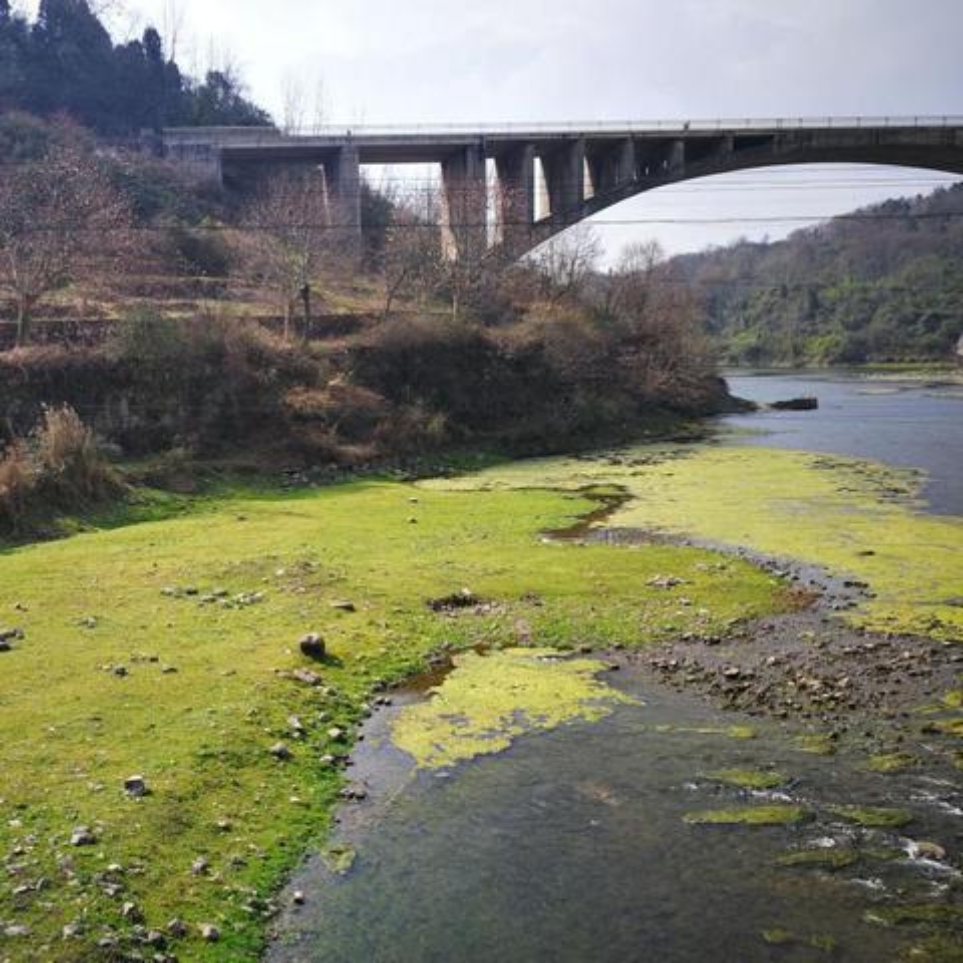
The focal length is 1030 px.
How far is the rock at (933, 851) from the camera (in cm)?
1077.7
